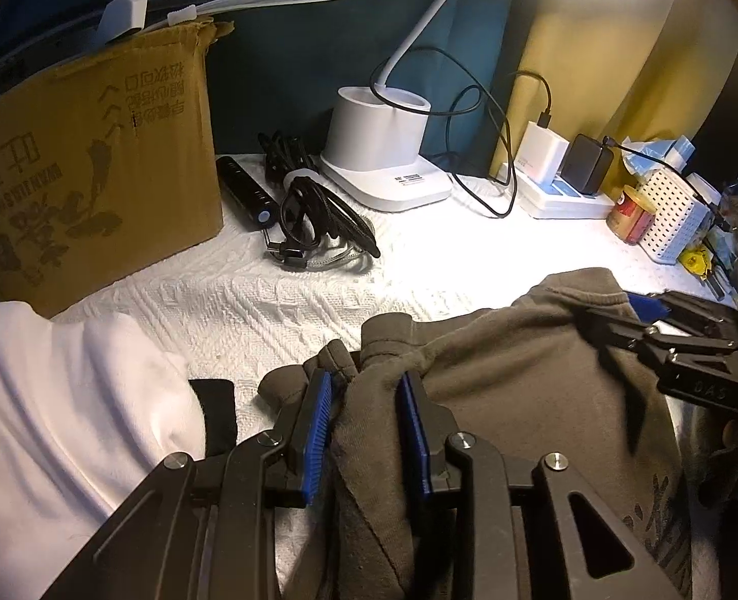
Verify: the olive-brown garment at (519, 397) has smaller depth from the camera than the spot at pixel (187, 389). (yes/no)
No.
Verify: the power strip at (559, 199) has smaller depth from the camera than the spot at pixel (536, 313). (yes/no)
No.
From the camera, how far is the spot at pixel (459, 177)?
Approx. 29.9 centimeters.
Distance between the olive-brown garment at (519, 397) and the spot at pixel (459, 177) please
Approx. 24.5 centimeters.
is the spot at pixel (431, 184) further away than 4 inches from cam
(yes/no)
Yes.
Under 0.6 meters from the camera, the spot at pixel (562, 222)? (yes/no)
Yes.
